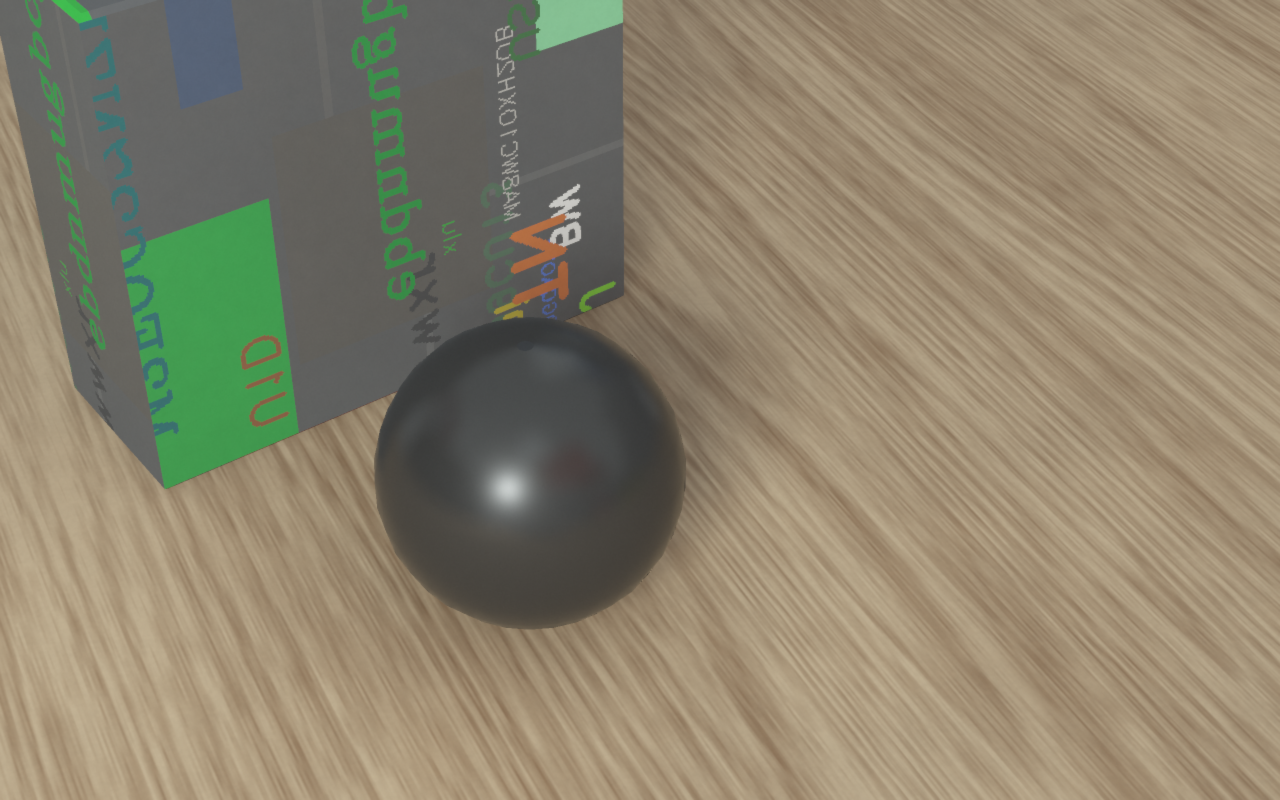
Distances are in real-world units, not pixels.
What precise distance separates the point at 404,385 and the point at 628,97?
0.14 metres

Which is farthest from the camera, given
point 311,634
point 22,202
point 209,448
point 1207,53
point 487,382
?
point 1207,53

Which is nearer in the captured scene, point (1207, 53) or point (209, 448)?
point (209, 448)

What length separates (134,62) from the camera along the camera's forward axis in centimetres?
24.8

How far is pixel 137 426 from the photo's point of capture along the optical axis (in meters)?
0.28

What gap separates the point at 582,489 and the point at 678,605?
0.04 metres

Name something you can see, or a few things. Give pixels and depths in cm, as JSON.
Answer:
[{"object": "ball", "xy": [530, 473], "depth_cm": 23.8}]

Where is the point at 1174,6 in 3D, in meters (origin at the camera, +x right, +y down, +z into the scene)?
(0.108, -0.080, 0.408)

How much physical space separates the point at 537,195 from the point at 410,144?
0.03 meters

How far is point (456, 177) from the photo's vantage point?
0.29 metres

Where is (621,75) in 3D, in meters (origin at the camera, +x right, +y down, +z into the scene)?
(-0.003, -0.048, 0.300)

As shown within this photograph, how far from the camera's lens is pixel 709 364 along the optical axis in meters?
0.31

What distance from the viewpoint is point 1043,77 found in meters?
0.38

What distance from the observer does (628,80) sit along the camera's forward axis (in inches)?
15.09

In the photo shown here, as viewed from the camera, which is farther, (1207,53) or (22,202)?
(1207,53)

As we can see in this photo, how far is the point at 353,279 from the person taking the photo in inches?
11.31

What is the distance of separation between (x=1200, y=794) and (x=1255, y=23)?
21.0 cm

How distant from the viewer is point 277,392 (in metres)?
0.29
